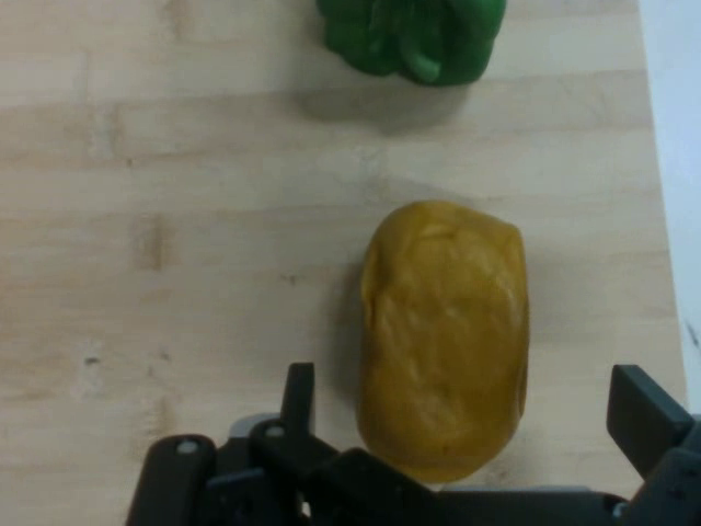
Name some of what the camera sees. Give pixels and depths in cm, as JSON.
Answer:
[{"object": "potato", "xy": [444, 334], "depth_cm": 20.0}, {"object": "pepper", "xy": [415, 34], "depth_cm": 23.4}]

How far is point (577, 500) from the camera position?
10.6cm

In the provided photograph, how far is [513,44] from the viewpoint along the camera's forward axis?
265 millimetres

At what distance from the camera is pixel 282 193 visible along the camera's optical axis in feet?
0.855

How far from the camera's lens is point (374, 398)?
20.3cm

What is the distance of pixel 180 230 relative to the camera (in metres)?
0.260

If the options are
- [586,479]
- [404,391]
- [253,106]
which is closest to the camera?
[404,391]

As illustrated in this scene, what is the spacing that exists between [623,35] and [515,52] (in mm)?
43

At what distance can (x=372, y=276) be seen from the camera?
21.5 centimetres

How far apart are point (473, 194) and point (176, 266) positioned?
0.119 meters

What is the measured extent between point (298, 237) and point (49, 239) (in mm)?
97

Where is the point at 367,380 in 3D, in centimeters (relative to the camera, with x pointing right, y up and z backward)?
(0.5, -3.7, -20.6)

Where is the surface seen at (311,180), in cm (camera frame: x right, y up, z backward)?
(-1.6, 3.2, -26.1)

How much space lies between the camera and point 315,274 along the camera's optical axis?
0.255 metres

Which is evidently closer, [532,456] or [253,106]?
[532,456]

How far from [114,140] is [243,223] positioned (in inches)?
2.46

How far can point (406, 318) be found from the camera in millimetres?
203

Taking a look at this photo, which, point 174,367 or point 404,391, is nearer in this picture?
point 404,391
